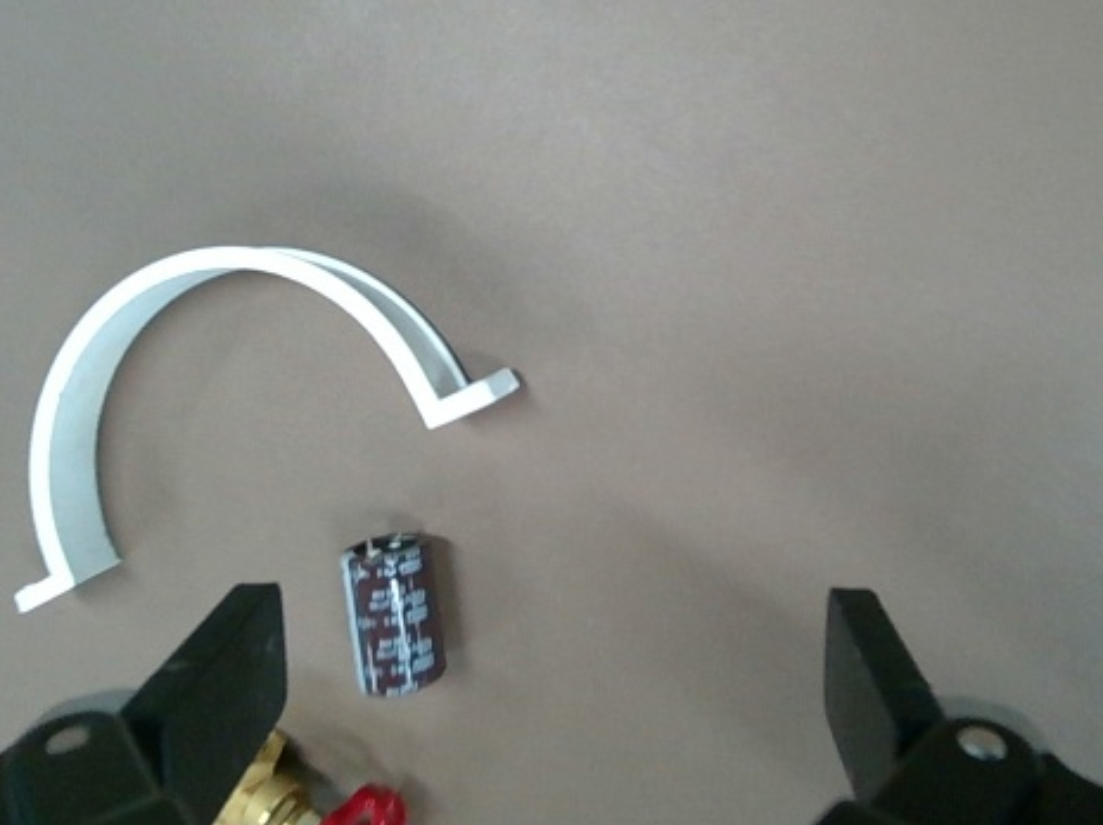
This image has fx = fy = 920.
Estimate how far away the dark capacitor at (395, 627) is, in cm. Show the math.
True size: about 5.2 cm
Endpoints: (382, 536), (405, 695)
Size in pixels = sqrt((405 - 382)^2 + (695 - 536)^2) = 161 px
Depth = focal length * true size / size in pixels = 920 * 5.2 / 161 = 29.7 cm
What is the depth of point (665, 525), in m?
0.309
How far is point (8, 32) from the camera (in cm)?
34.7
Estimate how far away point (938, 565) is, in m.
0.293
